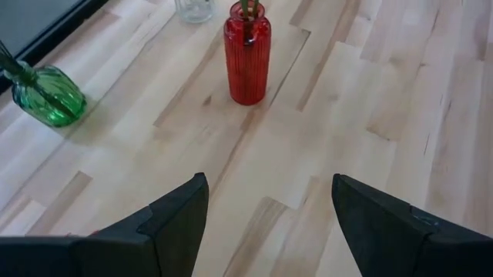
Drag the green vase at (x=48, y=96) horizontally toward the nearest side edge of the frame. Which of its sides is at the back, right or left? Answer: Right.
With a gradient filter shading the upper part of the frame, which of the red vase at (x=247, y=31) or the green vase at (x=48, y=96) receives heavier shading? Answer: The red vase.
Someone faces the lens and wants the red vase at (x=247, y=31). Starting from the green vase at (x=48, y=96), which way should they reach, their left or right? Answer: Left.
